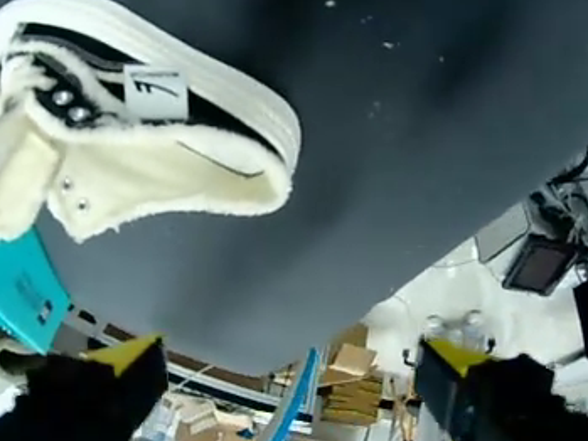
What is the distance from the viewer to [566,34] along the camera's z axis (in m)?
0.134

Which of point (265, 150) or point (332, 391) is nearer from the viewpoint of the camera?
point (265, 150)

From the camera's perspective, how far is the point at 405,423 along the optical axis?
2623 millimetres

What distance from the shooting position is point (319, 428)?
9.798 ft

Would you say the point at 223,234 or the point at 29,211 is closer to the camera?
the point at 29,211

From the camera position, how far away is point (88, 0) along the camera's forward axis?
0.542 ft

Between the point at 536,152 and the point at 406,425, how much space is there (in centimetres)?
312.9

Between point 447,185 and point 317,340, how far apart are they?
33.6 centimetres

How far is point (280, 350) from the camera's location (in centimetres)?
56.1

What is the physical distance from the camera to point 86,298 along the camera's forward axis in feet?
2.085

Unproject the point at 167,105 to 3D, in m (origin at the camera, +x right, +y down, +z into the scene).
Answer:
(-0.066, -0.060, 0.170)

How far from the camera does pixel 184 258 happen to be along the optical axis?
393 millimetres

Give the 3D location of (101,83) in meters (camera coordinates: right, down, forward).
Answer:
(-0.106, -0.075, 0.164)

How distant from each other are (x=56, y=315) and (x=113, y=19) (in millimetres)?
683

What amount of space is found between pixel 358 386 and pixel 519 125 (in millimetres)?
3021

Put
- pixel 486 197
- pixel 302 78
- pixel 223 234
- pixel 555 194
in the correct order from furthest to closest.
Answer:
pixel 555 194, pixel 223 234, pixel 486 197, pixel 302 78

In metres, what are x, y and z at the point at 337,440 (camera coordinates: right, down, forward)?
(0.441, 2.172, 2.990)

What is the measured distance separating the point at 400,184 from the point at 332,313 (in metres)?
0.226

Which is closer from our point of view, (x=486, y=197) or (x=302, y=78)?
(x=302, y=78)

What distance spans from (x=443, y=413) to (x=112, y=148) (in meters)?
0.243

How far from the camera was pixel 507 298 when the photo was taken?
1.659m

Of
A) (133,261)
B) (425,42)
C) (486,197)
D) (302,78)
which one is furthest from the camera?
(133,261)

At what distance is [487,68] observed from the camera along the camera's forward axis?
0.549 ft
